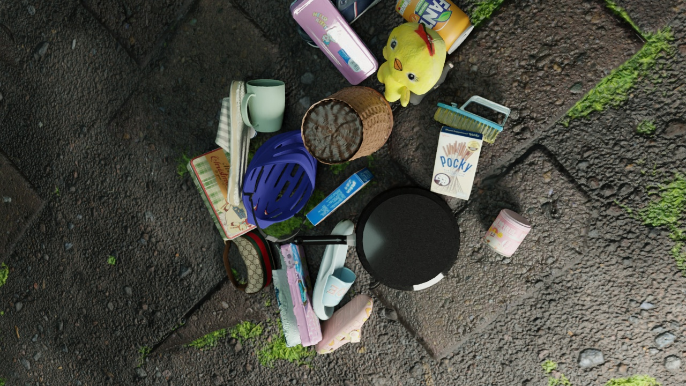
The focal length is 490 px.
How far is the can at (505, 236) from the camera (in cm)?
99.6
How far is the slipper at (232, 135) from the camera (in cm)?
108.0
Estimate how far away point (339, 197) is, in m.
1.060
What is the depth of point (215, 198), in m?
1.118
